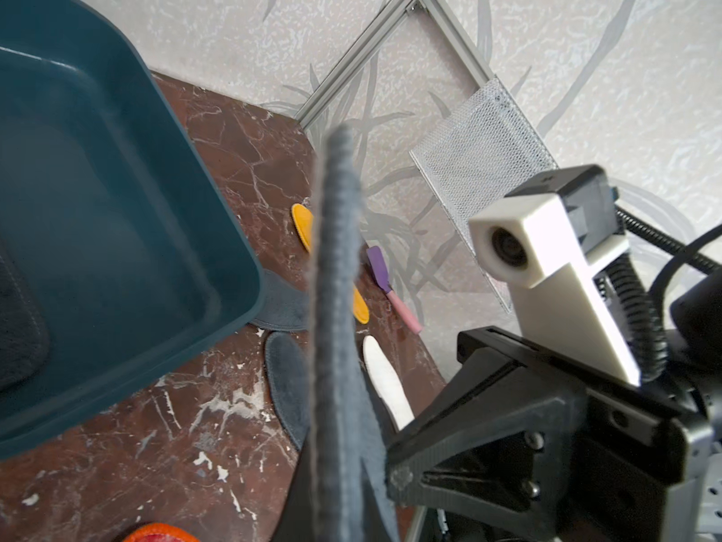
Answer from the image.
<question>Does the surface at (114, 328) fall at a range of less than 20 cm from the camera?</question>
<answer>nope</answer>
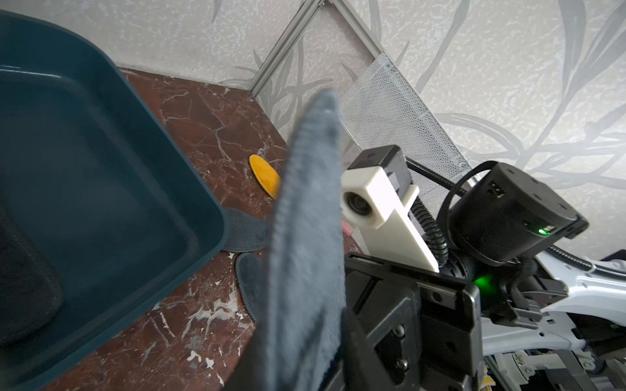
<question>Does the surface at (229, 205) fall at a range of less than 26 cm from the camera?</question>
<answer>nope</answer>
